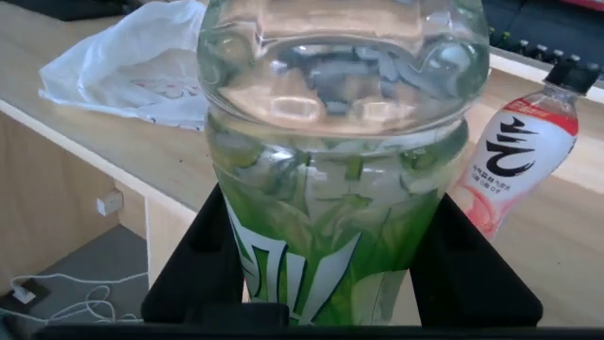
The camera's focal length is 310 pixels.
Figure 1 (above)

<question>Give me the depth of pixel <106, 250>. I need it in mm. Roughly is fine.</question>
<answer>1270</answer>
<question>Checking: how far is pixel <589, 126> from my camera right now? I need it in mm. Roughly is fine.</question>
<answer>533</answer>
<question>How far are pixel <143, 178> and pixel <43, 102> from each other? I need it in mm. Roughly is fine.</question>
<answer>211</answer>
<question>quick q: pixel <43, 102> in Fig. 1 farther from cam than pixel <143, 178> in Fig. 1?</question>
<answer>Yep</answer>
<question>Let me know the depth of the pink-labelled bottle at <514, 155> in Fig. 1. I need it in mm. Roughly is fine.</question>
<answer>266</answer>
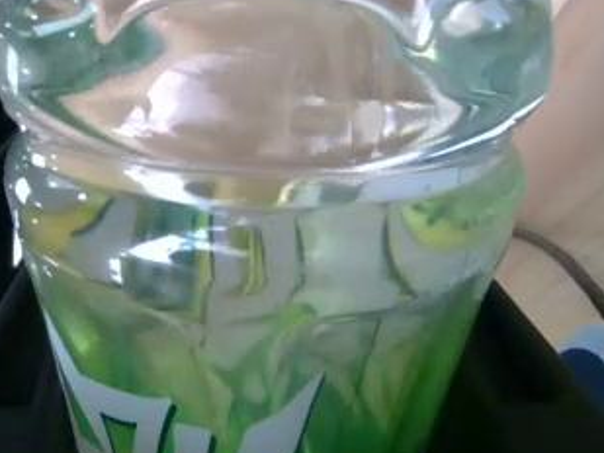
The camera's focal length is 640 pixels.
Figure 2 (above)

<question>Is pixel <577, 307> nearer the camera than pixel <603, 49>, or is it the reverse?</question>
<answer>pixel <577, 307></answer>
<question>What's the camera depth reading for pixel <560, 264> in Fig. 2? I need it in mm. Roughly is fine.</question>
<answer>320</answer>
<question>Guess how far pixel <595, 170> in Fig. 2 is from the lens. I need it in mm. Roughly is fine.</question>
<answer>324</answer>
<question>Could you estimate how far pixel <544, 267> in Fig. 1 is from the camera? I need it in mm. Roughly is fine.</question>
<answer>376</answer>
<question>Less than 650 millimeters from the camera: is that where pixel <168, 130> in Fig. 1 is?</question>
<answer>Yep</answer>
